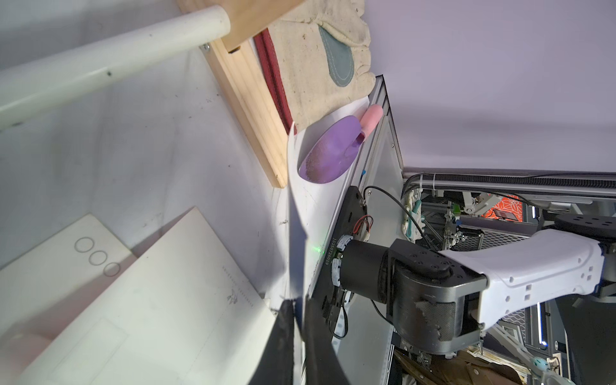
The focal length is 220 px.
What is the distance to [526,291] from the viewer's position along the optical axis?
8.71 inches

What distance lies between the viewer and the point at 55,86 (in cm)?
7.4

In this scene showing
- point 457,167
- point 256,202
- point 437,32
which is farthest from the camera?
point 457,167

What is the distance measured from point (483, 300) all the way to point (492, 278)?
0.022 metres

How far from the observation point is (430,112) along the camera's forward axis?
429mm

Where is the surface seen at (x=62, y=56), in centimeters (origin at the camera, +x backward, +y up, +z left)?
(-7.6, 4.4, 8.5)

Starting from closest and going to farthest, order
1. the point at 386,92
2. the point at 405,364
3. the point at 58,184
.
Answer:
the point at 58,184, the point at 386,92, the point at 405,364

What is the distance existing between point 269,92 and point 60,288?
0.154 meters

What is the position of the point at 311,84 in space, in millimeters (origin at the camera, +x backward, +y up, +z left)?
(-209, 95, -8)

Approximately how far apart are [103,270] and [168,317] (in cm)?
4.3

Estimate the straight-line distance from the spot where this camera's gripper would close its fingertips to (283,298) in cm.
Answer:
13.0

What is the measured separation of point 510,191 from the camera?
47.2 centimetres

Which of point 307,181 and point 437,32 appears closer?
point 307,181

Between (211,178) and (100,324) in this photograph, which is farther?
(211,178)

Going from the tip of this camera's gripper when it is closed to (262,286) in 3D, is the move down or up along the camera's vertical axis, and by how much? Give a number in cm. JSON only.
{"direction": "down", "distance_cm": 2.9}

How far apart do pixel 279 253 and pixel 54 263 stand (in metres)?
0.143

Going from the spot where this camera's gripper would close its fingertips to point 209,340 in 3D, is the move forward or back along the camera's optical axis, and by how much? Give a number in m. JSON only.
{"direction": "forward", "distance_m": 0.048}

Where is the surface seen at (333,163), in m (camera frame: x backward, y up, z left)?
(-0.242, 0.027, -0.034)

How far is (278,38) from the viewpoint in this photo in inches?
6.73

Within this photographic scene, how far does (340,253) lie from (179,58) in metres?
0.242

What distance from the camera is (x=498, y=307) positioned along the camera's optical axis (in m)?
0.213

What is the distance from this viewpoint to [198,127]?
135 millimetres

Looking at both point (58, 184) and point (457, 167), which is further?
point (457, 167)

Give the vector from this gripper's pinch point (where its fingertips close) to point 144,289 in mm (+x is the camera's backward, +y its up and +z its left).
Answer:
(-20, 0, 84)

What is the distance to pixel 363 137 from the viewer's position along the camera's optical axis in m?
0.282

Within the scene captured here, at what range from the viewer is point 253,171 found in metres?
0.173

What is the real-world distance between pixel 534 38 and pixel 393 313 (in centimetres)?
37.4
